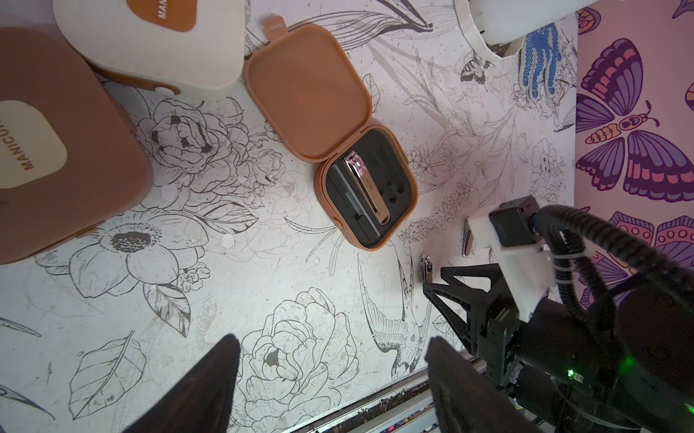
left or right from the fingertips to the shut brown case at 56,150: left
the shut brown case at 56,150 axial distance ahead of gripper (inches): 3.2
